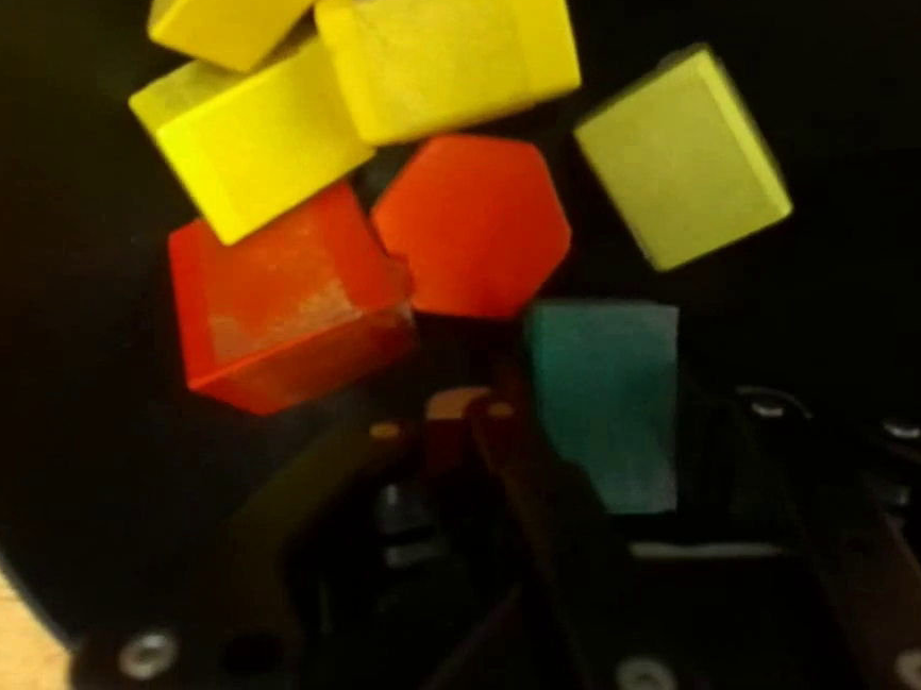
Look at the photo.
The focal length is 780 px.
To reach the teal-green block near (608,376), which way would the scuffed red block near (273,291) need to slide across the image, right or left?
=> Right.
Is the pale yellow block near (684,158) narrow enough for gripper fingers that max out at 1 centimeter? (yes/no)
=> No.
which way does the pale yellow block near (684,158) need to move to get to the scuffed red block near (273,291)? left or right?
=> Left.
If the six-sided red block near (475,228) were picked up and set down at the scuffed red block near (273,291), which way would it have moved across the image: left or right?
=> Left.
